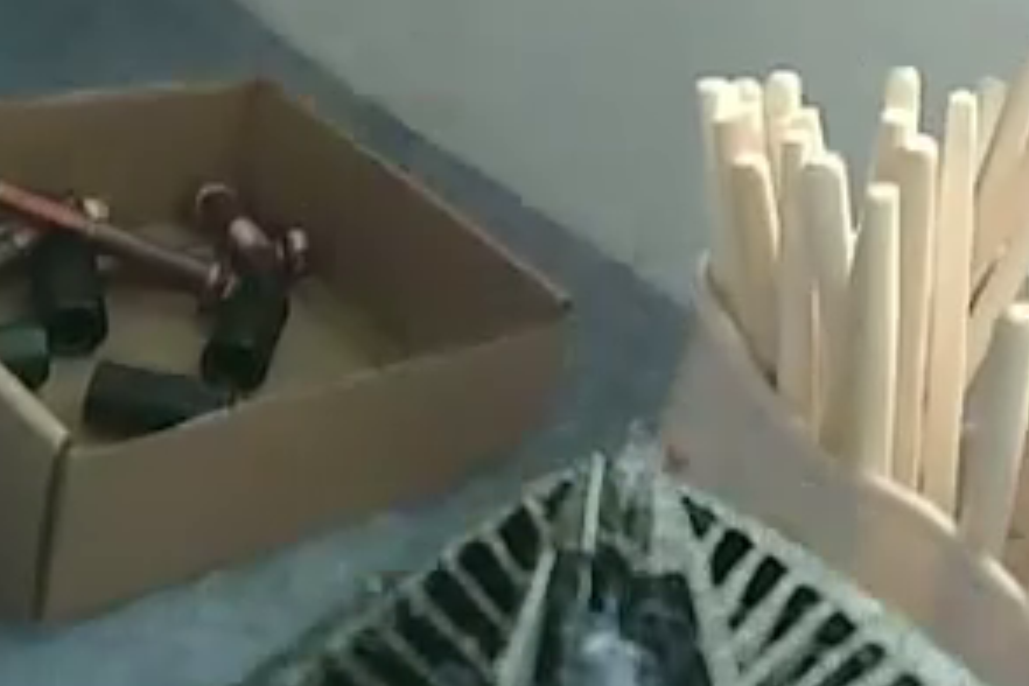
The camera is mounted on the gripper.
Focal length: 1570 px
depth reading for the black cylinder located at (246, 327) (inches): 17
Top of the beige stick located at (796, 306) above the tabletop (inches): 7
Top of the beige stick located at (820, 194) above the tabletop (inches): 7
